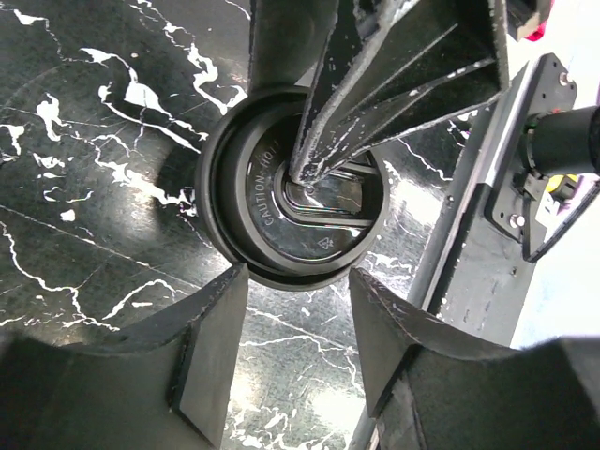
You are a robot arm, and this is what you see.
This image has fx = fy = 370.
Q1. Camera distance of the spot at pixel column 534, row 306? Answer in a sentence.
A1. The depth of the spot at pixel column 534, row 306 is 409 millimetres.

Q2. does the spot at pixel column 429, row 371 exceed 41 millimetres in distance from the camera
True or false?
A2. true

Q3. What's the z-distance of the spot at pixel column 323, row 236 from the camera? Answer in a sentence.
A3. The spot at pixel column 323, row 236 has a depth from the camera of 154 millimetres.

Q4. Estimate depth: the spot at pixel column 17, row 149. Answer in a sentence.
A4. The spot at pixel column 17, row 149 appears at a camera distance of 188 millimetres.

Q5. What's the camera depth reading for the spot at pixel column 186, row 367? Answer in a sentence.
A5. From the lens, the spot at pixel column 186, row 367 is about 72 millimetres away.

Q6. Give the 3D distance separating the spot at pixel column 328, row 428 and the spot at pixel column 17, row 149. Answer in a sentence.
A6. Between the spot at pixel column 328, row 428 and the spot at pixel column 17, row 149, the distance is 283 millimetres.

